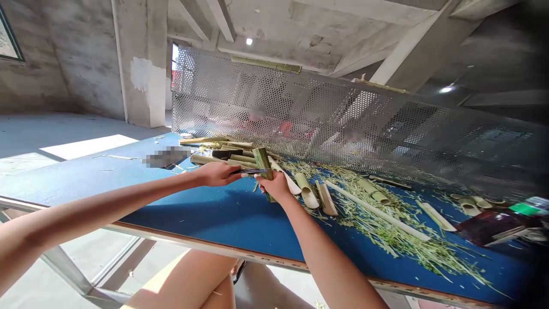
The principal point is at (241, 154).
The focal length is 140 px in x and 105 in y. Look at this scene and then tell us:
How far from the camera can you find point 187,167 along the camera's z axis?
1.427 feet

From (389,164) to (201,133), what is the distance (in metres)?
1.58

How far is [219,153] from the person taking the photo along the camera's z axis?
0.56 m

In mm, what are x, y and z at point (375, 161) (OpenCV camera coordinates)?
(1148, 83, 1166)

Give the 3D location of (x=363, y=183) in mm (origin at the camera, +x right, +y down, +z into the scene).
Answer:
(564, 181, 630)

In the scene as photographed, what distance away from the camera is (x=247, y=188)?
0.40 metres

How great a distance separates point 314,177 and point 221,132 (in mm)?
759

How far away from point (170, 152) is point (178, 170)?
0.11 m

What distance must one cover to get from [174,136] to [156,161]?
30.7 centimetres

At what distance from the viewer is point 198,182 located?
11.43 inches

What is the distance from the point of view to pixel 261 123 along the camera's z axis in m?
1.36

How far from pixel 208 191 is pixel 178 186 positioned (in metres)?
0.10

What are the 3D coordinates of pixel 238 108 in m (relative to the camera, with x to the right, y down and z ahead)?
(-0.034, -0.671, 1.506)

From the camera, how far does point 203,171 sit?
0.30 meters

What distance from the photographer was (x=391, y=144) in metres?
1.65

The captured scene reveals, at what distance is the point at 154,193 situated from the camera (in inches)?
9.91

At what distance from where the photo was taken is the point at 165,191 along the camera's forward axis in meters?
0.26
